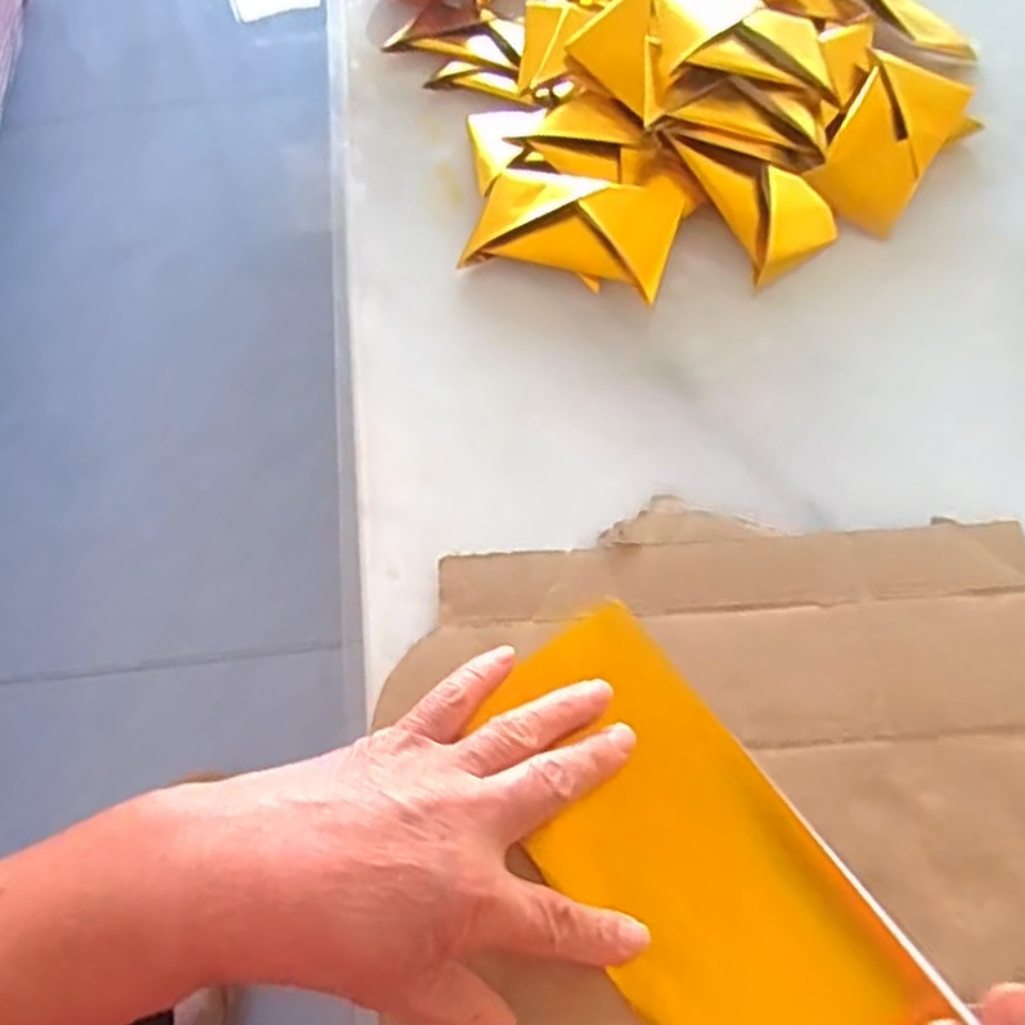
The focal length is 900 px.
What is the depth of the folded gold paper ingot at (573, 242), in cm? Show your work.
Edge pixels: (482, 207), (673, 245)
Real size ≈ 10.3 cm
Size in the image = sqrt((673 - 482)^2 + (245 - 207)^2) = 195 px
Distance from the camera = focal length * real size / size in the image = 900 * 10.3 / 195 = 47.5 cm
